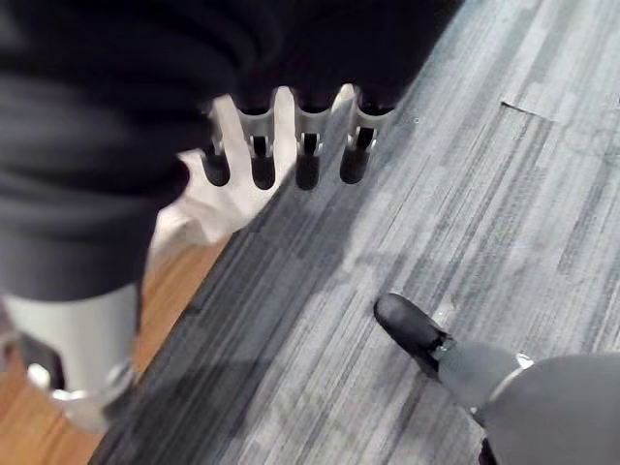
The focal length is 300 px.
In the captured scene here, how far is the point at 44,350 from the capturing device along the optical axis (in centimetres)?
7.2

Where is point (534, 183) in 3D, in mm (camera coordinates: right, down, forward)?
(426, -122, 561)

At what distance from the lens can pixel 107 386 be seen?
85 mm

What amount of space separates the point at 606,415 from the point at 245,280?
51.1 cm

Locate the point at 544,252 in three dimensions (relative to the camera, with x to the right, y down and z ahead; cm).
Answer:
(42.4, 0.4, 53.4)

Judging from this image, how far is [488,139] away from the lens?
587mm

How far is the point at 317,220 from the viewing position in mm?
595

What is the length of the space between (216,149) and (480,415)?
307mm

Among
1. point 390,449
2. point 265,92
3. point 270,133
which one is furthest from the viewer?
point 390,449

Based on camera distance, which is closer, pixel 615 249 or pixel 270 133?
pixel 270 133

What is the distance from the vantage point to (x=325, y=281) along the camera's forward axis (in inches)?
22.35

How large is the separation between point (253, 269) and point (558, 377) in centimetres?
47.4

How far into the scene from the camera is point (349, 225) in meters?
0.58

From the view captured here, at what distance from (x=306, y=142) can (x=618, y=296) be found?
2.118ft

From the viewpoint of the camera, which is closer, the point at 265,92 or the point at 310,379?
the point at 265,92

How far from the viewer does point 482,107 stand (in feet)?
1.97

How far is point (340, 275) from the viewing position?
0.57 meters

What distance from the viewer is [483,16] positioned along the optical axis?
646mm

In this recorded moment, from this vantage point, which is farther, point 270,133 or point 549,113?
point 549,113

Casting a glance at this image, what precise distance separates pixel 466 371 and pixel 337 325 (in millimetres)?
245

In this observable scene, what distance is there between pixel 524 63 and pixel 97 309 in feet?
2.72

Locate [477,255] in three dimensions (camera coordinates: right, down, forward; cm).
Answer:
(31.3, 1.0, 54.7)

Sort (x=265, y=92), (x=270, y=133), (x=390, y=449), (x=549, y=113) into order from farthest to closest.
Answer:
(x=549, y=113) → (x=390, y=449) → (x=270, y=133) → (x=265, y=92)
